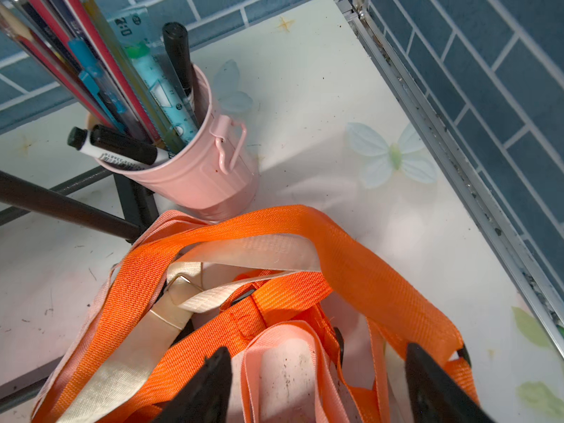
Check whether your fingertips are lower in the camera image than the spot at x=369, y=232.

Yes.

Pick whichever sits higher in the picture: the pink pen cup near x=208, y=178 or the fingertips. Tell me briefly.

The pink pen cup near x=208, y=178 is higher in the picture.

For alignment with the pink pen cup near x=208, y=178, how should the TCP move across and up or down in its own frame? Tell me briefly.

Shift it 8.7 cm to the left and 2.8 cm up.

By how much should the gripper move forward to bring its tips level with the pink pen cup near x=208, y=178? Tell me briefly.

Around 12.7 cm forward.

